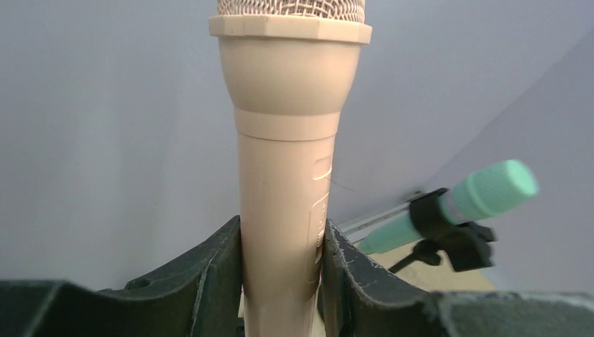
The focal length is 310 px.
The distance between the camera and the beige microphone at [287, 104] comes out to 3.5 inches.
From the camera's viewpoint, the closer of the spot at pixel [96, 210] and the spot at pixel [510, 84] is the spot at pixel [96, 210].
Out of the spot at pixel [58, 199] and the spot at pixel [347, 43], closest to the camera is the spot at pixel [347, 43].
